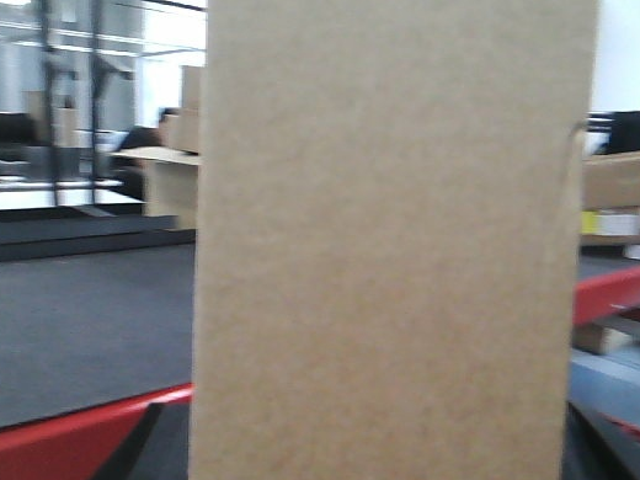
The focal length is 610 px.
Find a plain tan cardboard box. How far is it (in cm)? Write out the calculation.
Pixel: (387, 296)
Edge pixels: (196, 286), (571, 301)
Apparent size = sqrt((571 - 196)^2 + (301 - 286)^2) = 375 px
Actual size: about 4.8 cm
Depth = focal length * actual size / apparent size = 610 * 4.8 / 375 = 7.8 cm
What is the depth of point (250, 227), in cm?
7.3
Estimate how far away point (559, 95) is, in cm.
7.5
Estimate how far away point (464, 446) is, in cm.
7.7
